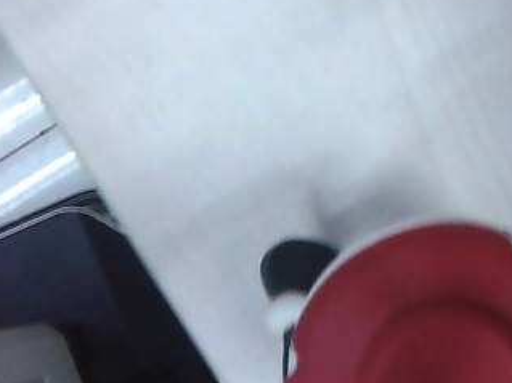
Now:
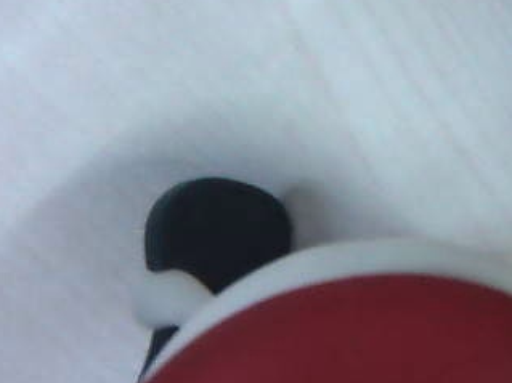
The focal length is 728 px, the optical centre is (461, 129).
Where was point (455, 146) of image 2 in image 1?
[496, 176]
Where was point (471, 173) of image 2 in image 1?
[504, 195]
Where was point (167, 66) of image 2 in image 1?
[326, 101]
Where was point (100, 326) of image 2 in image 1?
[256, 258]
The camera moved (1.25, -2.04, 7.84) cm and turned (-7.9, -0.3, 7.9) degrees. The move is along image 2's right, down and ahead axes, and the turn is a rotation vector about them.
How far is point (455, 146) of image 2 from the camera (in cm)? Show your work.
Same point in image 1: (496, 176)
Lens distortion: small
Corrected for the turn = (496, 176) rotated by (7.9, 0.3, -7.9) degrees = (499, 70)
Parallax in y = 70 - 146 = -76 px
Pixels from centre = 70 - 129 = -59 px
Depth = (focal length · move down - pixels from centre · move ahead) / parallax = (728 · (-2.04) - (-59) · 7.84) / (-76) = (-1485.12 - (-462.56)) / (-76) = -1022.56 / (-76) = 13.5 cm
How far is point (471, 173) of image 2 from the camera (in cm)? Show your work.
Same point in image 1: (504, 195)
Lens distortion: small
Corrected for the turn = (504, 195) rotated by (7.9, 0.3, -7.9) degrees = (509, 88)
Parallax in y = 88 - 173 = -85 px
Pixels from centre = 88 - 129 = -41 px
Depth = (focal length · move down - pixels from centre · move ahead) / parallax = (728 · (-2.04) - (-41) · 7.84) / (-85) = (-1485.12 - (-321.44)) / (-85) = -1163.68 / (-85) = 13.7 cm
